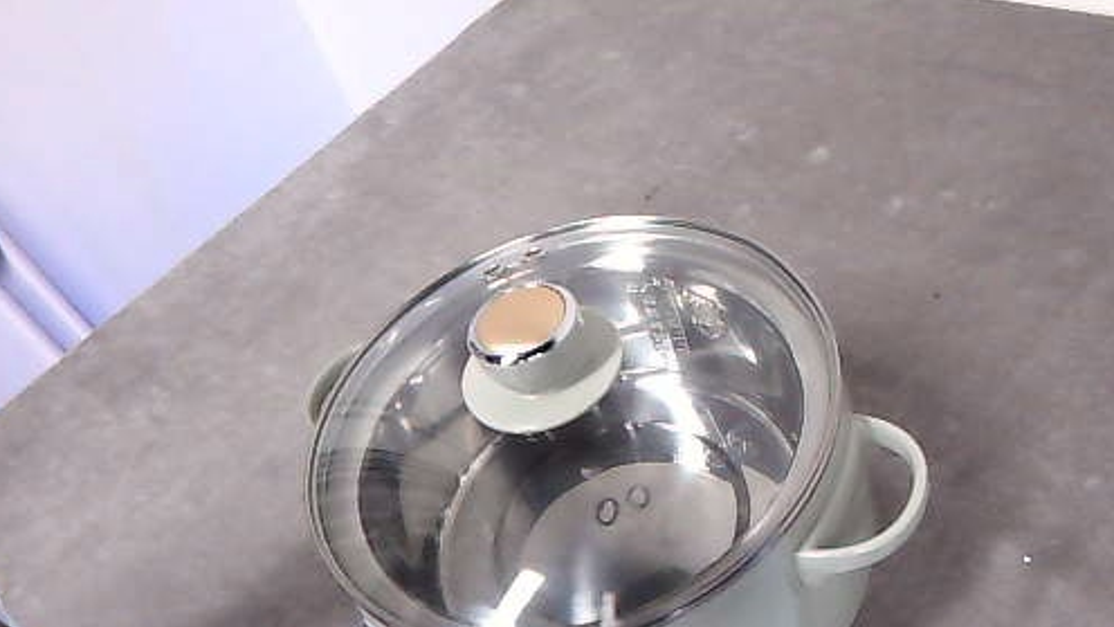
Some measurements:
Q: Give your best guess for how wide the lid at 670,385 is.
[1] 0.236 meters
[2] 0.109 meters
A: 1
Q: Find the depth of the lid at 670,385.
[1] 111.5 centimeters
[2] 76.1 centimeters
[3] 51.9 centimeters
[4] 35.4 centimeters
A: 3
